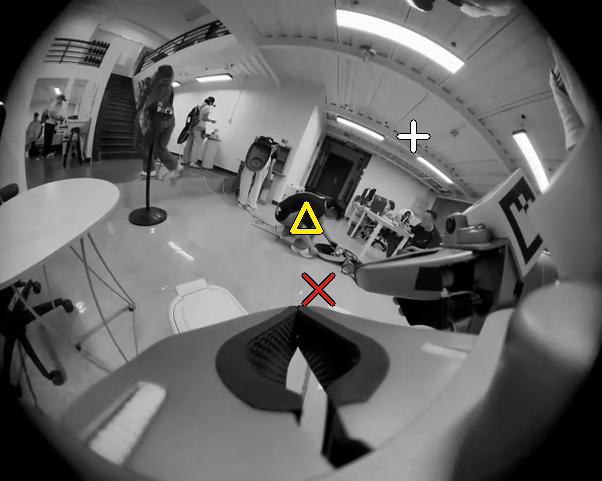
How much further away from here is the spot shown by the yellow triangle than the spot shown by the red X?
0.21 m

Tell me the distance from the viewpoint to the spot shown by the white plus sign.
2.40 m

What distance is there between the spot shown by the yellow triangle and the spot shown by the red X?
0.72 m

